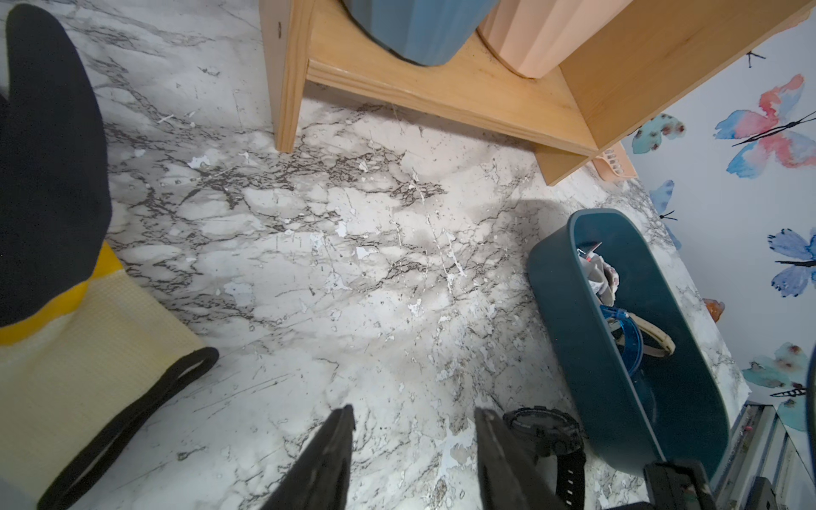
**Question:** How far away is the watch at (545, 430) from the hand's fingertips, in cm? Just the number.
**Answer:** 15.5

**Question:** With 10cm more along my pointing direction, would I still be short of the storage box at (569, 283)? Write 1 for yes and 0 for no.
**Answer:** 1

**Question:** Where does the storage box at (569, 283) sit, left or right, with respect to the gripper?
**Answer:** right

